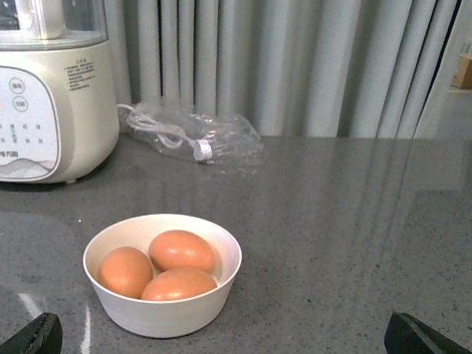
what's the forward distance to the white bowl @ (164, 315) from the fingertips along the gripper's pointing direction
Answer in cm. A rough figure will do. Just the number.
12
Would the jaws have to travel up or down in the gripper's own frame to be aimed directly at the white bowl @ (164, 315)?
down
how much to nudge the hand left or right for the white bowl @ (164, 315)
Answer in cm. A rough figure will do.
2 to the left
